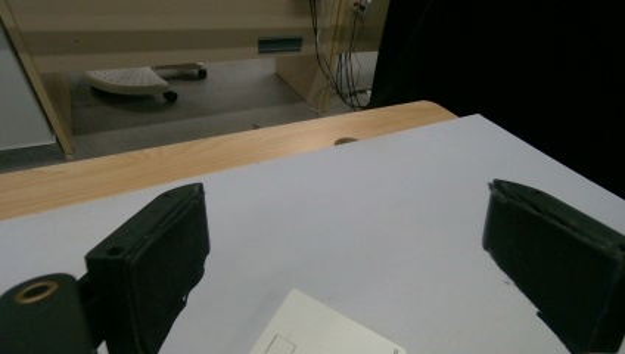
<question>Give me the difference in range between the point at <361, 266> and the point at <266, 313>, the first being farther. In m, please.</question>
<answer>0.042 meters.</answer>
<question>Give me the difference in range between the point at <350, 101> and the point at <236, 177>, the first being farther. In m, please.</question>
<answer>1.555 meters.</answer>
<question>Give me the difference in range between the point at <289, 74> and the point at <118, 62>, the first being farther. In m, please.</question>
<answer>0.822 meters.</answer>
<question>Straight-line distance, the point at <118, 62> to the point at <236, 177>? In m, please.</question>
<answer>1.172 meters.</answer>
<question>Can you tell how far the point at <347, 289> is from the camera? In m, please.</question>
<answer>0.254 meters.</answer>
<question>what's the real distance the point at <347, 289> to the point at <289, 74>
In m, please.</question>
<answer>1.932 meters.</answer>
